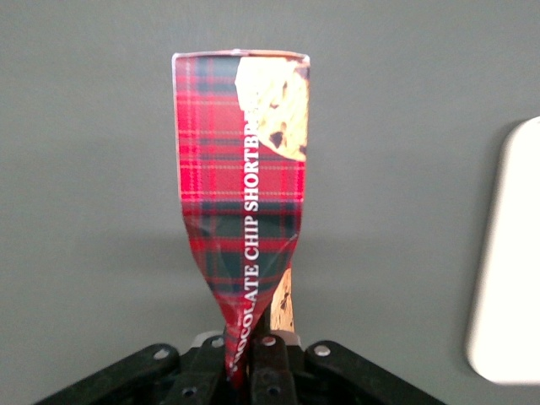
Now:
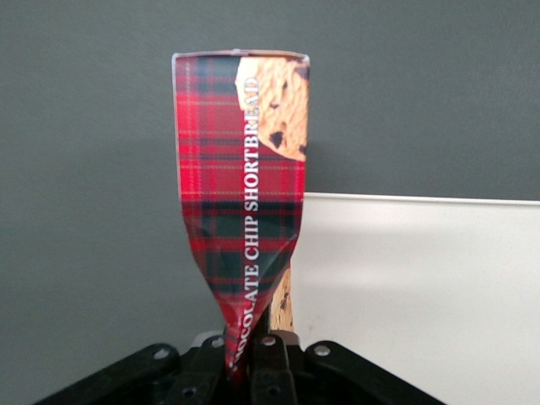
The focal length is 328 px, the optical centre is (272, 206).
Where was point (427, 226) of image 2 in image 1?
out of view
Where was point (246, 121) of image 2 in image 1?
moved
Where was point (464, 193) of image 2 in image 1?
out of view
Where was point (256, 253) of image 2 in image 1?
moved
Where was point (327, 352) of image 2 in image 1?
on the gripper
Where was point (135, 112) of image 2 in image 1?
[433, 16]
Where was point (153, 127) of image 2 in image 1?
[449, 35]
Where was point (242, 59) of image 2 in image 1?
moved
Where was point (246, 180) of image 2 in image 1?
moved
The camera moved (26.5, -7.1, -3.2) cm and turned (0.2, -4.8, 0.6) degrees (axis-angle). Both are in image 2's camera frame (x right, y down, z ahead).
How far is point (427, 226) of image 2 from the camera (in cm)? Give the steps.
Match in image 1: out of view, so can't triangulate
Estimated depth ~ 29.4 cm
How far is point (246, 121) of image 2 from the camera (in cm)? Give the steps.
Match in image 1: it moved, so can't triangulate
Estimated depth ~ 9.3 cm
